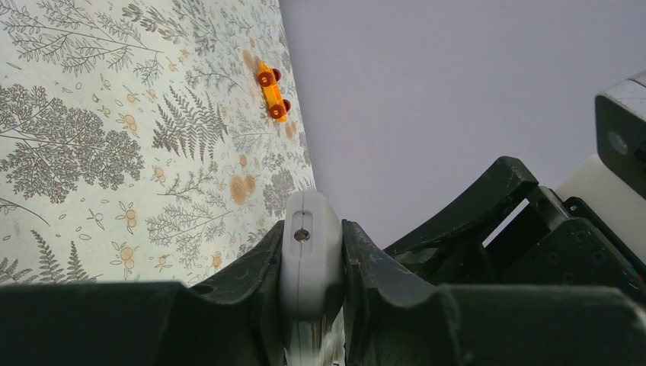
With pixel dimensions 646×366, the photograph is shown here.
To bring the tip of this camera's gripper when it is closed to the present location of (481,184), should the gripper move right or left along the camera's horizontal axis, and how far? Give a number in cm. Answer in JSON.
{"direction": "right", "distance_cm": 8.4}

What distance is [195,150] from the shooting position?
1.366 ft

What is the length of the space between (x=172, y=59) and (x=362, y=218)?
58.1 cm

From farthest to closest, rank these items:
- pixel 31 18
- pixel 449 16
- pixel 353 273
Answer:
pixel 449 16 → pixel 31 18 → pixel 353 273

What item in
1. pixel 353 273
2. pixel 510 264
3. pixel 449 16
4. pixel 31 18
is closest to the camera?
pixel 353 273

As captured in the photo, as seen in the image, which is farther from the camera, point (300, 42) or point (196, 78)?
point (300, 42)

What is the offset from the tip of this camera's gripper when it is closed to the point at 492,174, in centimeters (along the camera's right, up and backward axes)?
(8.8, 2.5, -1.7)

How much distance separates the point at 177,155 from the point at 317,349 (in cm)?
33.6

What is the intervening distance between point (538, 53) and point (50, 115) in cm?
85.2

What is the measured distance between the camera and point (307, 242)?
0.105 meters

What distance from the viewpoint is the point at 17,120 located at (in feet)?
0.765

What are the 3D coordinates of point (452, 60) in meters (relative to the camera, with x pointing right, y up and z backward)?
(0.298, 0.293, -0.757)

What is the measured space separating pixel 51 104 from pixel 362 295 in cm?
30.1

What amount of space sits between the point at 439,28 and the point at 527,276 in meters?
0.750

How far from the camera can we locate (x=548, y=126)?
714 millimetres

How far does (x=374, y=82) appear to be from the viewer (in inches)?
31.99

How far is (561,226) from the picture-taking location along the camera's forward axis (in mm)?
144

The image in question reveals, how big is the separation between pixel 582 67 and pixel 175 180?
0.821m

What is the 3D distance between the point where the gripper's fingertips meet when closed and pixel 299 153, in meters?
0.638

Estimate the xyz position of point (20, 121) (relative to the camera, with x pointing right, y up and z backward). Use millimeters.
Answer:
(-220, 47, -234)

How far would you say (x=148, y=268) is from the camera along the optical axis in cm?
31.6

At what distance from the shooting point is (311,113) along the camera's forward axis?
34.02 inches

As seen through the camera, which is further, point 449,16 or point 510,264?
point 449,16

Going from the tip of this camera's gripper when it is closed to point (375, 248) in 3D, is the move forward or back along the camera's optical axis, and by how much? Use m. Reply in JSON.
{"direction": "back", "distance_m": 0.041}

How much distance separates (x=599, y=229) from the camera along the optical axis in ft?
0.479

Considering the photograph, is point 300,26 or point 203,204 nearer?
point 203,204

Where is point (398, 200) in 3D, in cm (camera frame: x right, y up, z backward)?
(18.5, -3.4, -82.0)
